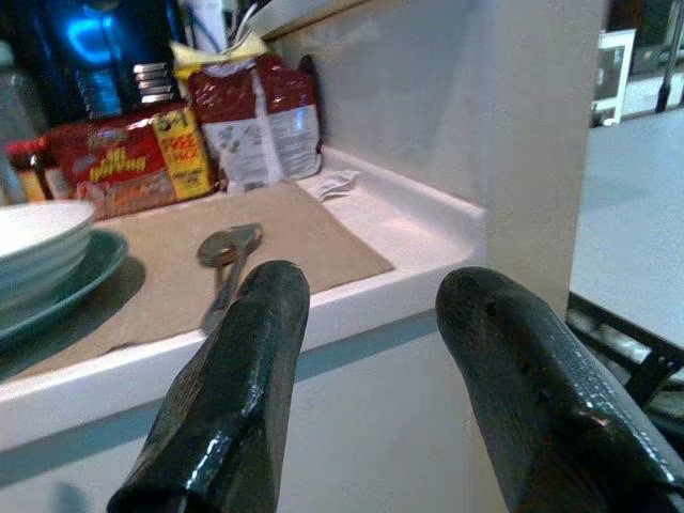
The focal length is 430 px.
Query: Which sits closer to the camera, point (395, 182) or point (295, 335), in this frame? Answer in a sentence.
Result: It's point (295, 335).
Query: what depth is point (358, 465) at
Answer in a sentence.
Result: It's about 38.1 cm away.
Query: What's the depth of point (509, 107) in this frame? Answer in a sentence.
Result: I'd say 28.4 cm.
